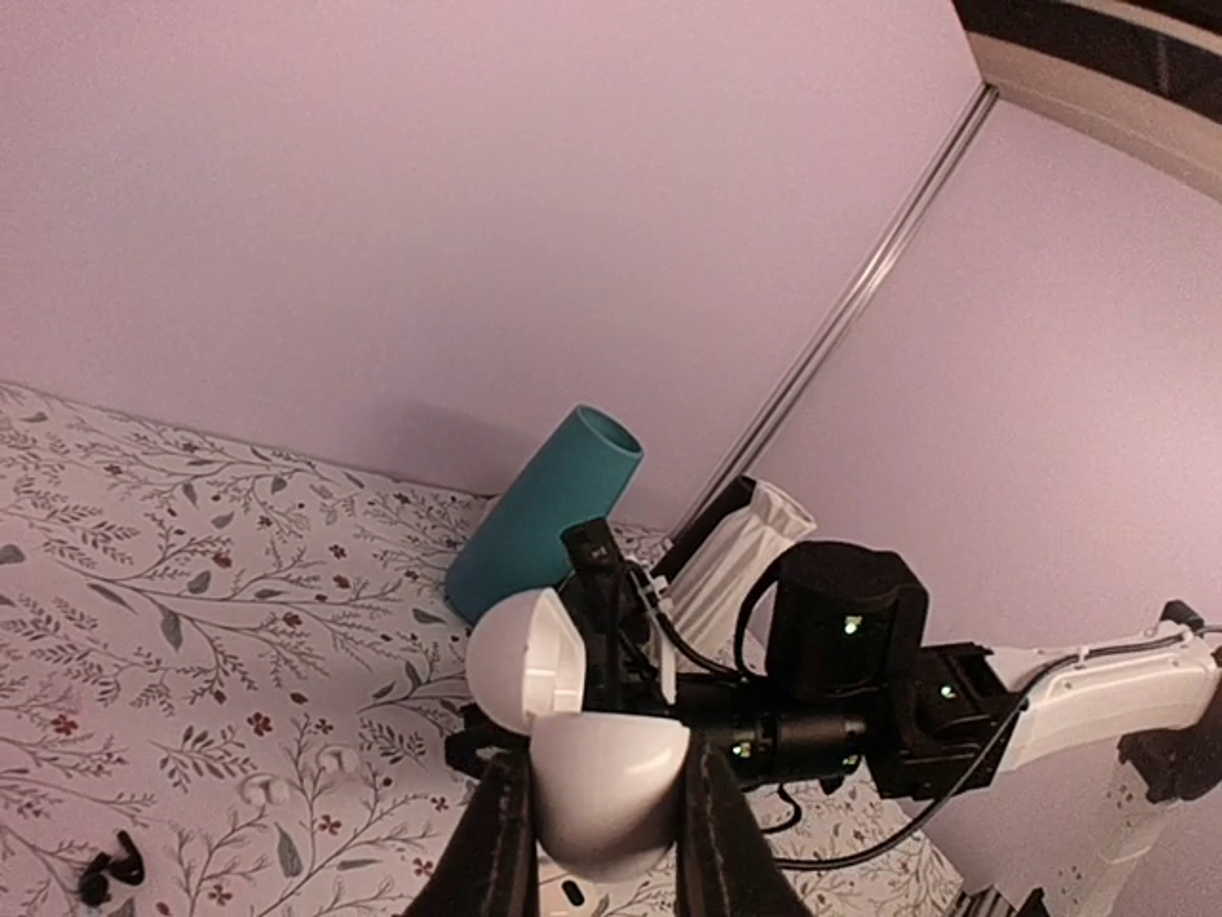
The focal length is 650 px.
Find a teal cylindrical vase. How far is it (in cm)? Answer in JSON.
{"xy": [575, 478], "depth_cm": 52.5}
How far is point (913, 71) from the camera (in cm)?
75.6
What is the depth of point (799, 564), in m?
0.284
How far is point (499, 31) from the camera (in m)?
0.491
